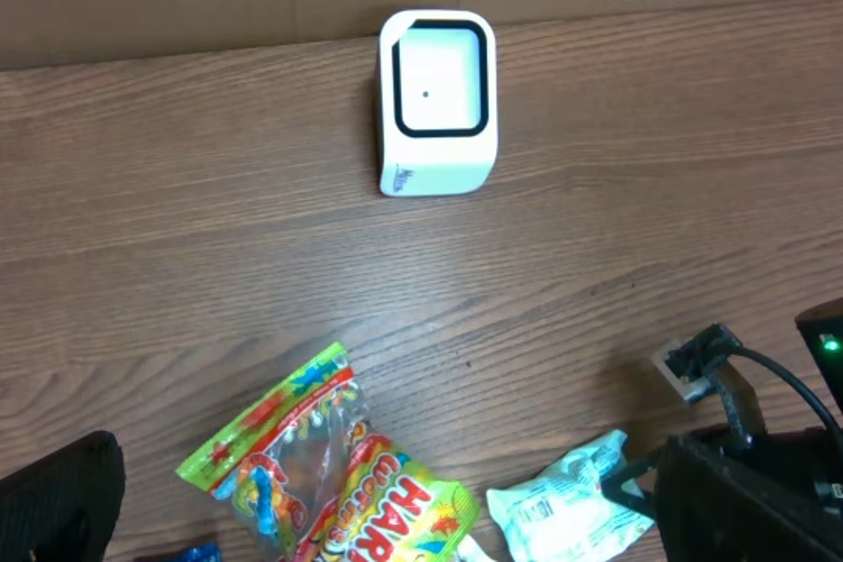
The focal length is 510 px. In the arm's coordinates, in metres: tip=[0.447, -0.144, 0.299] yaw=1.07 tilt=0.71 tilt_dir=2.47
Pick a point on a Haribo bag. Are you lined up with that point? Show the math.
Haribo bag: at (336, 484)
Where the gripper would land if lowered vertically: (325, 422)
Gap right in the image ≈ 0.009 m
Gap up in the image ≈ -0.041 m
Image right, in the arm's axes = (cos(yaw), sin(yaw)) = (cos(1.07), sin(1.07)) = (0.480, 0.877)
Image up, in the arm's axes = (-sin(yaw), cos(yaw)) = (-0.877, 0.480)
Move = gap right * image right + gap up * image up = 0.009 * (0.480, 0.877) + (-0.041) * (-0.877, 0.480) = (0.040, -0.012) m
Target = tip + move = (0.447, -0.144) + (0.040, -0.012) = (0.487, -0.156) m
Length of the move = sqrt(0.040^2 + (-0.012)^2) = 0.042 m
Lined up (within 0.02 m)? 0.042 >= 0.02, so no
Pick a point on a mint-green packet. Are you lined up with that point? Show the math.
Mint-green packet: at (569, 508)
Where the gripper would land if lowered vertically: (325, 422)
Gap right in the image ≈ 0.177 m
Gap up in the image ≈ -0.061 m
Image right, in the arm's axes = (cos(yaw), sin(yaw)) = (cos(1.07), sin(1.07)) = (0.480, 0.877)
Image up, in the arm's axes = (-sin(yaw), cos(yaw)) = (-0.877, 0.480)
Move = gap right * image right + gap up * image up = 0.177 * (0.480, 0.877) + (-0.061) * (-0.877, 0.480) = (0.138, 0.126) m
Target = tip + move = (0.447, -0.144) + (0.138, 0.126) = (0.585, -0.018) m
Length of the move = sqrt(0.138^2 + 0.126^2) = 0.187 m
Lined up (within 0.02 m)? 0.187 >= 0.02, so no
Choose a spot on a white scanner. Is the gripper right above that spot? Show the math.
White scanner: at (436, 100)
Where the gripper would land if lowered vertically: (325, 422)
Gap right in the image ≈ 0.073 m
Gap up in the image ≈ 0.233 m
Image right, in the arm's axes = (cos(yaw), sin(yaw)) = (cos(1.07), sin(1.07)) = (0.480, 0.877)
Image up, in the arm's axes = (-sin(yaw), cos(yaw)) = (-0.877, 0.480)
Move = gap right * image right + gap up * image up = 0.073 * (0.480, 0.877) + 0.233 * (-0.877, 0.480) = (-0.169, 0.176) m
Target = tip + move = (0.447, -0.144) + (-0.169, 0.176) = (0.278, 0.032) m
Length of the move = sqrt((-0.169)^2 + 0.176^2) = 0.244 m
Lined up (within 0.02 m)? 0.244 >= 0.02, so no
